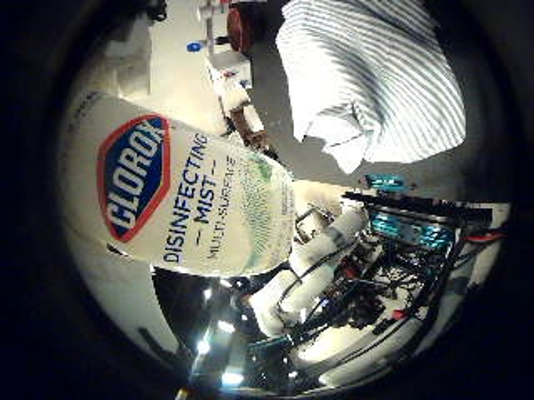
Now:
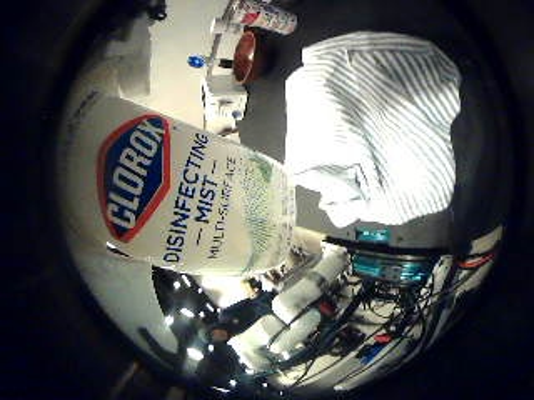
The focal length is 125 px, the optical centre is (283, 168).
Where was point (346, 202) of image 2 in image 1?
[349, 141]
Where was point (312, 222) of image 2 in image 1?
[323, 171]
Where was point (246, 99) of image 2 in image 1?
[249, 66]
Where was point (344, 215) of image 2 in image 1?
[349, 156]
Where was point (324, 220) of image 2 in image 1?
[333, 167]
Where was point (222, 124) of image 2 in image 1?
[237, 97]
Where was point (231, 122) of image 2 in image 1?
[243, 92]
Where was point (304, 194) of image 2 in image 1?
[314, 144]
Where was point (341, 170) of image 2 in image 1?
[340, 110]
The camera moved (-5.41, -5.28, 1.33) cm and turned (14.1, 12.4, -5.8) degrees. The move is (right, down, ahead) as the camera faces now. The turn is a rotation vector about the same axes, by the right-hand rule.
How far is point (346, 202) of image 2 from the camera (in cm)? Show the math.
In image 1: (349, 141)
Lens distortion: too large to triangulate
Estimated depth: about 23.9 cm
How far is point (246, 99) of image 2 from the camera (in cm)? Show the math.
In image 1: (249, 66)
Lens distortion: too large to triangulate
Estimated depth: about 52.1 cm
